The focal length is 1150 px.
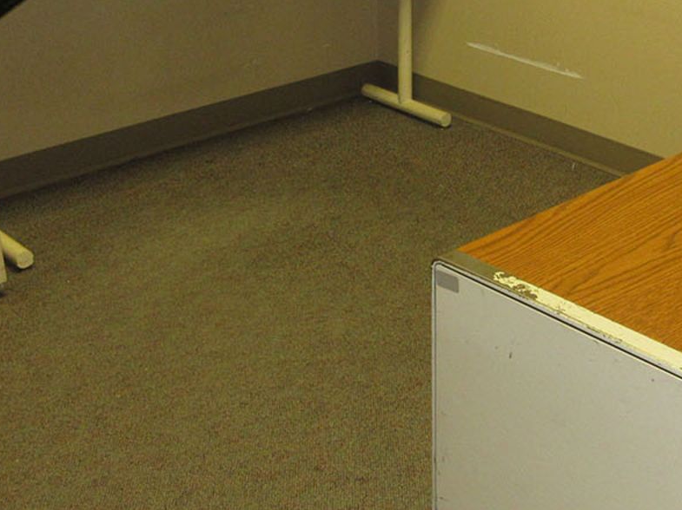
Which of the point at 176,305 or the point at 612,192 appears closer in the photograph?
the point at 612,192

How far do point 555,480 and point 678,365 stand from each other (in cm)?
24

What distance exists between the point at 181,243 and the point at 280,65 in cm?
101

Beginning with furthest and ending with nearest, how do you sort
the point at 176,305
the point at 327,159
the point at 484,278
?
the point at 327,159
the point at 176,305
the point at 484,278

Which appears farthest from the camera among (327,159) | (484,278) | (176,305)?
(327,159)

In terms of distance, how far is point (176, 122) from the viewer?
368 centimetres

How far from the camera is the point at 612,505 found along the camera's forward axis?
1.17 meters

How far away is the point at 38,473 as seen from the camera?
227 cm

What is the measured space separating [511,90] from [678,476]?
2.67 meters

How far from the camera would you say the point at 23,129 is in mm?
3345

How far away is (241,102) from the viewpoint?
12.5ft

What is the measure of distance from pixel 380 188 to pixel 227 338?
2.85ft

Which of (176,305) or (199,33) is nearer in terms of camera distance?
(176,305)

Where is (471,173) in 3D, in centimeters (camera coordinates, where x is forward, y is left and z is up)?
(341, -39, 24)

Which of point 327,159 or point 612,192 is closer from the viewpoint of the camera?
point 612,192

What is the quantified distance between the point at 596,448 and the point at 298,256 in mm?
1882

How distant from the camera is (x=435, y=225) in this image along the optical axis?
3109 millimetres

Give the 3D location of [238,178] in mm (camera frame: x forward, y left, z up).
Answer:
(3446, 295, 228)

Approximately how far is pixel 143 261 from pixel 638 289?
78.2 inches

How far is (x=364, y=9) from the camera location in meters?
4.02

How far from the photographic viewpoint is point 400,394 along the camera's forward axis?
7.97ft

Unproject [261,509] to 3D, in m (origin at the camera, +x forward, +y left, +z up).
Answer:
(2.13, 0.14, -0.46)

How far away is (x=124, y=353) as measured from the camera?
8.60ft
